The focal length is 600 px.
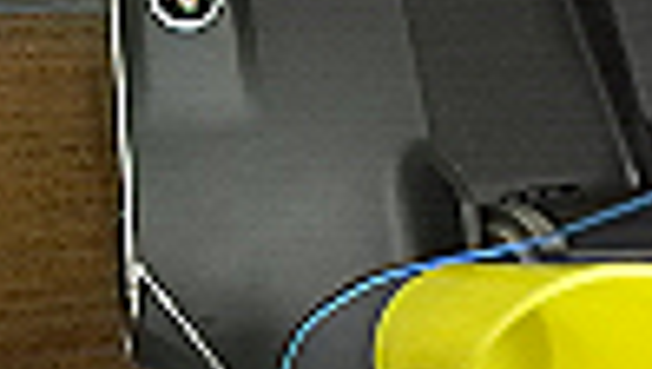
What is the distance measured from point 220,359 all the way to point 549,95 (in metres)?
0.352

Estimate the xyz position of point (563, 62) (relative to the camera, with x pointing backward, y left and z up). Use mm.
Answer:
(-539, -212, 110)

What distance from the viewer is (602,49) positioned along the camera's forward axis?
1.748 feet

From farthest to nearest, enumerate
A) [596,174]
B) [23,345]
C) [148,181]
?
[23,345] → [596,174] → [148,181]

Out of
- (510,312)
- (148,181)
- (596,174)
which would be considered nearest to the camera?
(510,312)

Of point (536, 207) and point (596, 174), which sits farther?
point (596, 174)

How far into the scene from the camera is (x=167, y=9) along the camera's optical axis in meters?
0.431

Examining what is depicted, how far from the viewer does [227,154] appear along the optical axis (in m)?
0.429

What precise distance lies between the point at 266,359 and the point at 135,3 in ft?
0.889

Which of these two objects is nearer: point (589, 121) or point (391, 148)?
point (391, 148)

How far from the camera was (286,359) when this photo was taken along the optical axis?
15.54 inches

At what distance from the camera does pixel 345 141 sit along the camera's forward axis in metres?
0.445

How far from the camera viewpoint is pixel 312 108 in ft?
1.463

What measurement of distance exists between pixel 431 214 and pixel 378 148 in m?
0.062

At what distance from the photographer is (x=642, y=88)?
1.679ft

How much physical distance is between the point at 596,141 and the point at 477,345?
1.444 feet

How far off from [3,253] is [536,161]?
562 mm

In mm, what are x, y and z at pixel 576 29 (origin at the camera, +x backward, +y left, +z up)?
(-550, -229, 143)

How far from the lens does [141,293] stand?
1.317ft

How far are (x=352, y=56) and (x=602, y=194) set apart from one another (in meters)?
0.207

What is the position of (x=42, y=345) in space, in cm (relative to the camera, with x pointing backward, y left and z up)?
(-65.7, 31.2, -17.8)

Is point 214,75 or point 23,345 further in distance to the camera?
point 23,345

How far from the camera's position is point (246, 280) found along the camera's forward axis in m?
0.412
